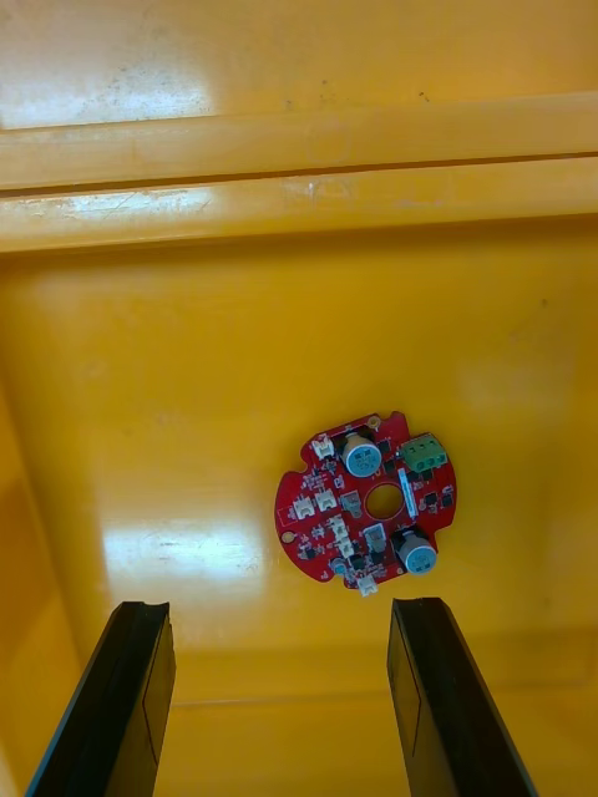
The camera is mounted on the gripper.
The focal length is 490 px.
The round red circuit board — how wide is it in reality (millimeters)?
90

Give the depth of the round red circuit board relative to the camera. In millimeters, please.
233

